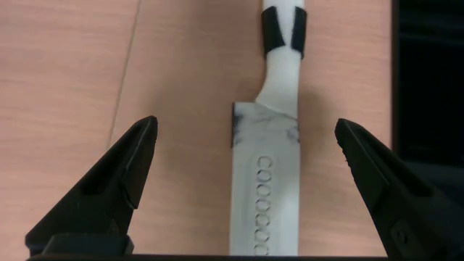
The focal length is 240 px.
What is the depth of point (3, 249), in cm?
14.5
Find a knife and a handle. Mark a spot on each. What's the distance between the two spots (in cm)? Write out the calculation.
Knife: pixel (264, 205), depth ≈ 14.1 cm
Handle: pixel (284, 13), depth ≈ 16.3 cm
Offset in the image plane ≈ 12.9 cm
Depth offset = 16.3 − 14.1 = 2.2 cm
Straight-line distance = √(offset in the image plane² + depth offset²) = √(12.9² + 2.2²) = 13.1 cm
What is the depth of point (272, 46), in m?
0.16
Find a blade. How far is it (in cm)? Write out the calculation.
Pixel: (266, 140)
Opposite edges: (232, 178), (298, 180)
Size in pixels = √((298 − 232)² + (180 − 178)²) = 66 px
Physical size ≈ 4.2 cm
Distance from the camera = focal length × physical size / size in pixels = 240 × 4.2 / 66 = 15.3 cm
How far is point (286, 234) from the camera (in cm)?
13.9
